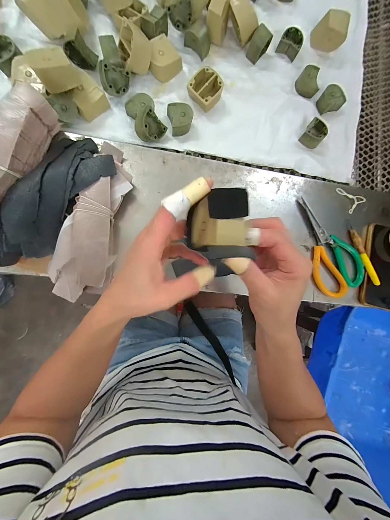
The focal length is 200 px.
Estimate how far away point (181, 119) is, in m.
0.34
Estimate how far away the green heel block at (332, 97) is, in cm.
40.2
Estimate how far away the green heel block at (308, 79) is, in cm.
39.9
